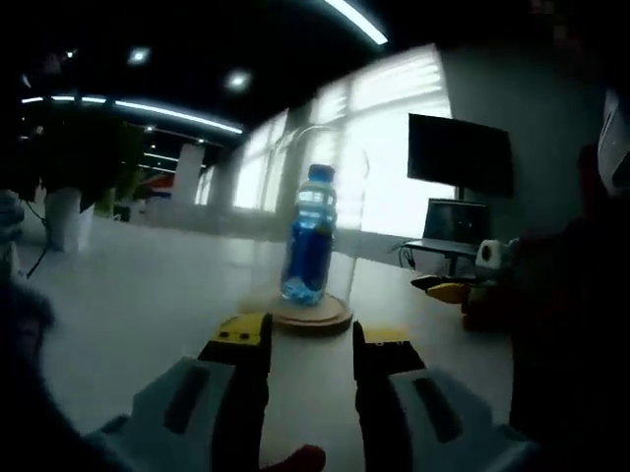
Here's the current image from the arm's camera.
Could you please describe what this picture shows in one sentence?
A gripper with black and yellow fingertips faces a blue-capped plastic bottle standing on a round base under a clear cover on a white table, with screens and bright windows in the background.
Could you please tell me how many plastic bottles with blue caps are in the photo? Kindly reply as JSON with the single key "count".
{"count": 1}
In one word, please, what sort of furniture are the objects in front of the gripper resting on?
Table
Depth reading at the dark monitor seen at column 460, row 154?
82.6 cm
Find which of point column 199, row 269 and point column 207, row 328 lies farther from the camera.
point column 199, row 269
